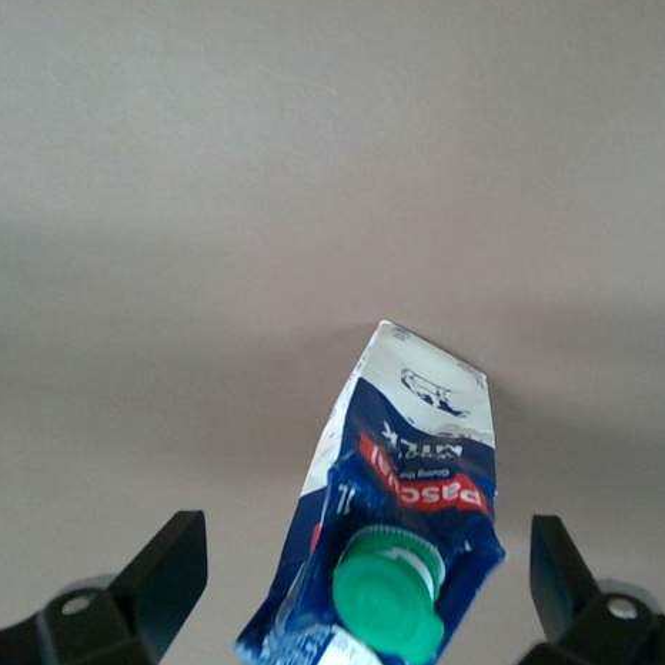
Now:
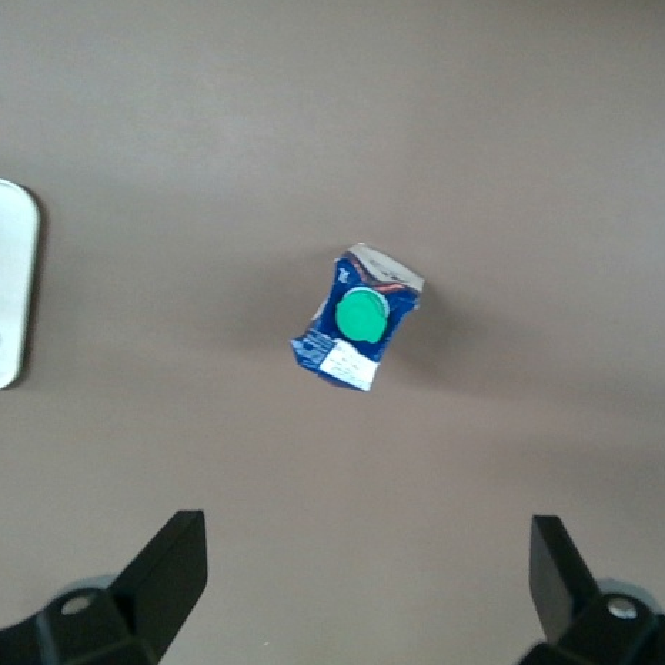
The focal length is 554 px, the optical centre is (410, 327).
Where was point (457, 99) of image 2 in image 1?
[541, 82]
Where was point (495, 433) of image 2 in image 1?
hidden
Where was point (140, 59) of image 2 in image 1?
[24, 35]
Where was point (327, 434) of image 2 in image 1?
hidden
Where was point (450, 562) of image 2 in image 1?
out of view
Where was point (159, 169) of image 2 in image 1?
[68, 210]
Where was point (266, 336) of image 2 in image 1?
[244, 457]
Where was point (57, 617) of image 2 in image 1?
on the gripper
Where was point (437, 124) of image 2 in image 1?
[507, 126]
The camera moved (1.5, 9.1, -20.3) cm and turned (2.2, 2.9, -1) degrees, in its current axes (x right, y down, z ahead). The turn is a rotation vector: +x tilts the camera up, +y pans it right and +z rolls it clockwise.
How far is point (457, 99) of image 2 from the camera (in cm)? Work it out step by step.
In image 1: (541, 82)
Lens distortion: small
With the camera's turn undone = (541, 82) rotated by (-2.2, -2.9, 1) degrees = (514, 111)
Disparity in x = 514 - 457 = 57 px
Pixels from centre = 514 - 410 = 104 px
Depth = (focal length × move right - pixels from centre × move ahead) / disparity = (554 × 1.5 - 104 × (-20.3)) / 57 = (831 - (-2111.2)) / 57 = 2942.2 / 57 = 51.6 cm
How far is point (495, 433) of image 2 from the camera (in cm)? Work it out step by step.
In image 1: hidden, so can't triangulate
Estimated depth ≈ 57.3 cm
